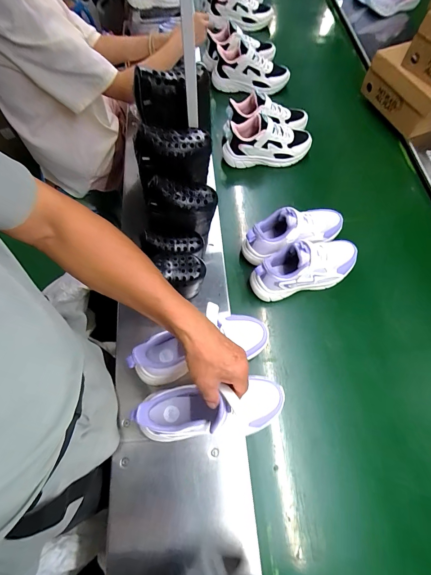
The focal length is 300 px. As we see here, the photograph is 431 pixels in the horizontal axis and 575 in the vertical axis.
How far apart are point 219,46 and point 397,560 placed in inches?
50.57

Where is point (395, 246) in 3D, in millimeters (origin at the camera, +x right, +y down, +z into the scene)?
(462, -105, 758)

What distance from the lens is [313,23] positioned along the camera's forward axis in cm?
129.7

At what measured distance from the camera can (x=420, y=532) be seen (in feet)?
1.602

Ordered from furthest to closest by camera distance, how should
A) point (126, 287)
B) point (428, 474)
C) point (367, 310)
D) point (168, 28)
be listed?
point (168, 28), point (367, 310), point (428, 474), point (126, 287)

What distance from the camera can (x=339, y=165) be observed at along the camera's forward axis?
864mm

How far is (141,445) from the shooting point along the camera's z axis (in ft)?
1.709

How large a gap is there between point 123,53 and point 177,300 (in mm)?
1115

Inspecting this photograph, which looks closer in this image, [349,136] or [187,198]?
[187,198]

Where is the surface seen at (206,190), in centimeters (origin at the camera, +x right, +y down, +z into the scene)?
(-1.8, -19.7, 59.6)

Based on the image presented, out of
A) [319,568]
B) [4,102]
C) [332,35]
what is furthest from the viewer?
[332,35]

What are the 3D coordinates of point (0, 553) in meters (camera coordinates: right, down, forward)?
(-0.259, 0.320, 0.355)

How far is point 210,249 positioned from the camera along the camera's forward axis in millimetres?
689

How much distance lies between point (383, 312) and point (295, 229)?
0.273 metres

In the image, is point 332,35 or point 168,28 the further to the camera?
point 332,35

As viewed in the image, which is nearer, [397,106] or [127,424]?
[127,424]

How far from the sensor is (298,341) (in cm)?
63.2

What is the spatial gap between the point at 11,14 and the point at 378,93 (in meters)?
0.948

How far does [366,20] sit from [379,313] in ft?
3.896

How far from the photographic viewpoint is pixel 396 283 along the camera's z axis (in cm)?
70.6

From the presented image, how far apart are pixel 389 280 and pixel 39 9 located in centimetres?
102.5

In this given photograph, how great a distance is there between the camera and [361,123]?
0.902m

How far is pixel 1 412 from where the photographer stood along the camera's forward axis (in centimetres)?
24.4
